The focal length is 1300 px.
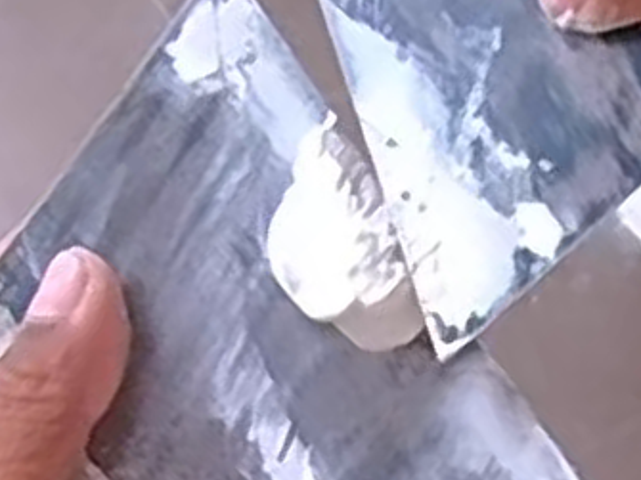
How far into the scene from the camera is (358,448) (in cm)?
24.7

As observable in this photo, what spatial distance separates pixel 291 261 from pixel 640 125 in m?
0.07

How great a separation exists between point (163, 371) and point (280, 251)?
0.03 metres

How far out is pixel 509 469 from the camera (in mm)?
240

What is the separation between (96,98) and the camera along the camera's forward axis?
3.085 feet

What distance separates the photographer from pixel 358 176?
252mm

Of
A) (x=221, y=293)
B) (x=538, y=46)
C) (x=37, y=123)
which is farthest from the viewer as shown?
(x=37, y=123)

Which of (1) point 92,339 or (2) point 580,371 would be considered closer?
(1) point 92,339

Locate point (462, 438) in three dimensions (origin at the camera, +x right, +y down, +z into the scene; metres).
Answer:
(0.027, 0.038, 0.243)

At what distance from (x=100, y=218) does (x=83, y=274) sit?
0.77 inches

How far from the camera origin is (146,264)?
0.869 ft

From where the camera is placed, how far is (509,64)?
237 mm

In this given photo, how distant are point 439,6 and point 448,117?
0.02m

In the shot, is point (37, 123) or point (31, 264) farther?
point (37, 123)

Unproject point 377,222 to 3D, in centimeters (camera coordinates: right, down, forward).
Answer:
(1.1, -0.3, 24.5)

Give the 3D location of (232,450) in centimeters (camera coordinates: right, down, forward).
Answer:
(-1.7, 4.1, 25.2)

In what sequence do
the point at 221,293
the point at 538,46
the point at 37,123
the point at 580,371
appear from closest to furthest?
the point at 538,46 → the point at 221,293 → the point at 580,371 → the point at 37,123

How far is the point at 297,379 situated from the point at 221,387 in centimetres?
1.5

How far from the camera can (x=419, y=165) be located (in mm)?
243

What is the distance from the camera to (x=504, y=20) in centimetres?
23.8

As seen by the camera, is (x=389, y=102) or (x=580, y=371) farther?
(x=580, y=371)

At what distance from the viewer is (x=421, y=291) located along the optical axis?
239 mm
